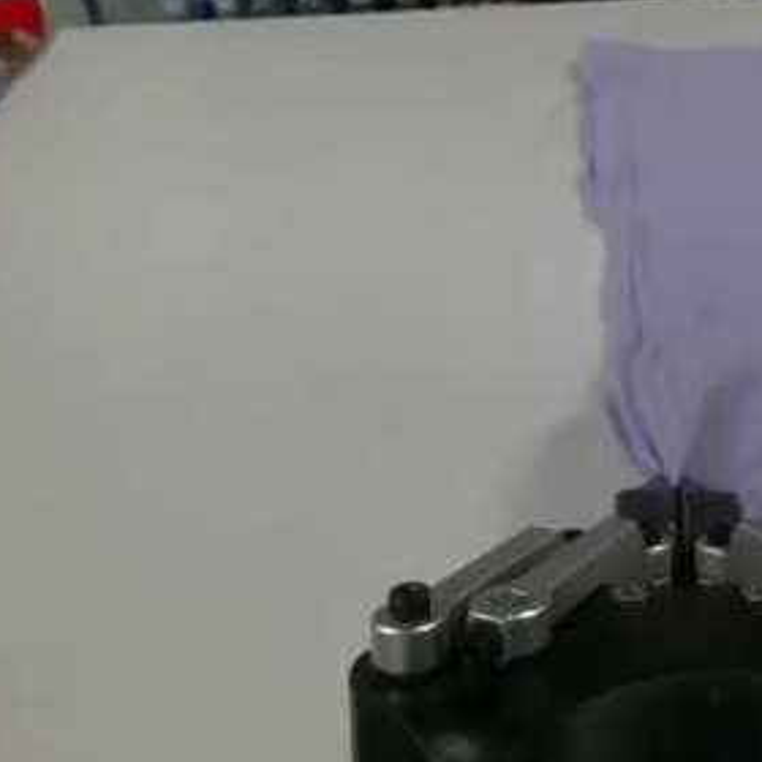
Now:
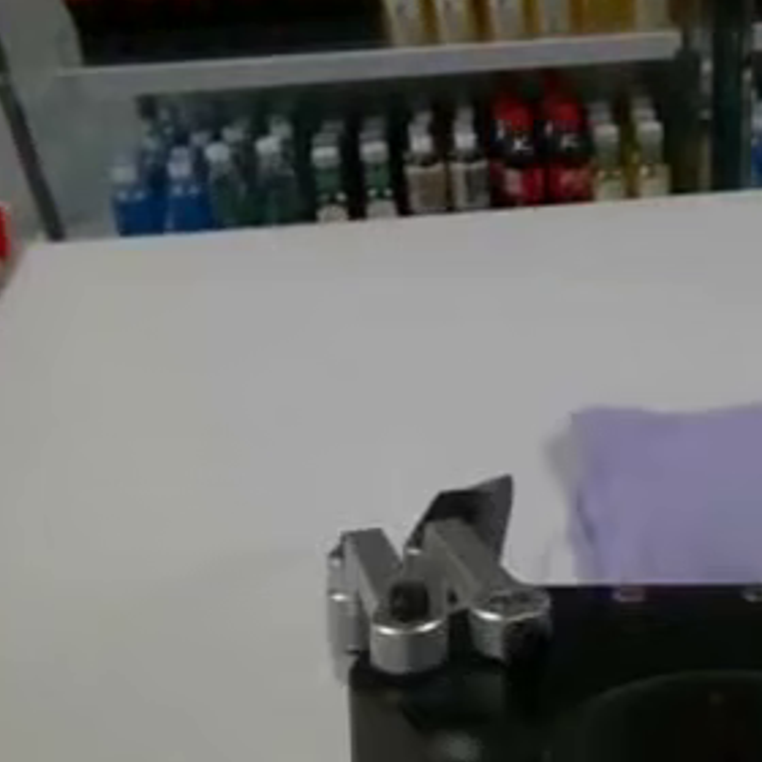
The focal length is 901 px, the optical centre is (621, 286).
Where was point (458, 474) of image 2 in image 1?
[388, 194]
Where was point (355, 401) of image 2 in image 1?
[315, 144]
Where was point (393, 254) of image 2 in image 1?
[371, 39]
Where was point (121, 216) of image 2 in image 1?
hidden
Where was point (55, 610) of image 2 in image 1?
[57, 270]
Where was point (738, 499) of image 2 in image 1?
[616, 218]
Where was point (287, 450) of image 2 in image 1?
[252, 175]
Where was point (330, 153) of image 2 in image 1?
out of view
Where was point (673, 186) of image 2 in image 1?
hidden
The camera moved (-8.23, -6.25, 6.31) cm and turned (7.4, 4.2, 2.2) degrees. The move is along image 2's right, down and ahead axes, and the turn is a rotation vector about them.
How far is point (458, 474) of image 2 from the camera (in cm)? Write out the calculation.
Same point in image 1: (388, 194)
Lens distortion: small
Corrected for the turn = (388, 194) rotated by (-7.4, -4.2, -2.2) degrees = (316, 320)
Parallax in y = 320 - 474 = -154 px
Pixels from centre = 320 - 286 = 34 px
Depth = (focal length * move down - pixels from centre * move ahead) / parallax = (901 * (-6.25) - 34 * 6.31) / (-154) = (-5631.25 - 214.54) / (-154) = -5845.79 / (-154) = 38.0 cm
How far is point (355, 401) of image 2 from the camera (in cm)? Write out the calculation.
Same point in image 1: (315, 144)
Lens distortion: small
Corrected for the turn = (315, 144) rotated by (-7.4, -4.2, -2.2) degrees = (240, 272)
Parallax in y = 272 - 401 = -129 px
Pixels from centre = 272 - 286 = -14 px
Depth = (focal length * move down - pixels from centre * move ahead) / parallax = (901 * (-6.25) - (-14) * 6.31) / (-129) = (-5631.25 - (-88.34)) / (-129) = -5542.91 / (-129) = 43.0 cm
